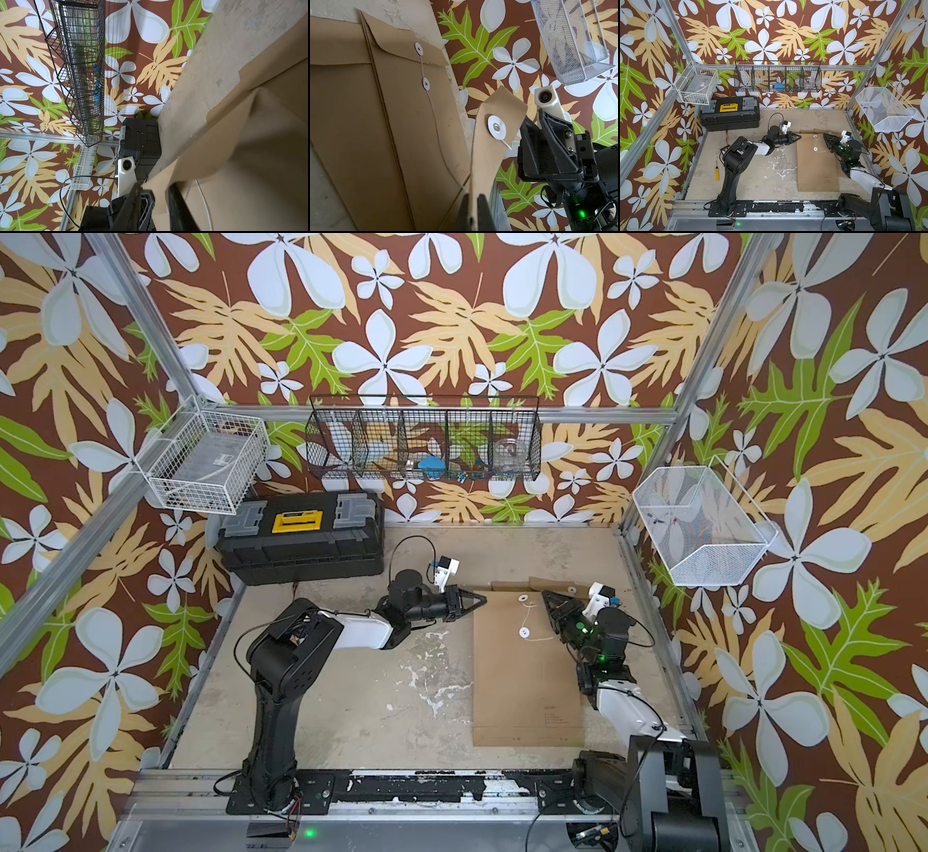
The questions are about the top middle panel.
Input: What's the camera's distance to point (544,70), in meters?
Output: The camera is 0.516 m from point (544,70).
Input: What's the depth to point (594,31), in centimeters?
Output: It's about 44.7 cm away.
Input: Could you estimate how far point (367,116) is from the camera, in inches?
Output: Estimated at 8.4 in.
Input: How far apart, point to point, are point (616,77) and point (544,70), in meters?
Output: Approximately 0.193 m.
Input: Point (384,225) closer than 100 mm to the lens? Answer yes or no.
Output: No.
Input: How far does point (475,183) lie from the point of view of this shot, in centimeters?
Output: Point (475,183) sits about 9.8 cm away.
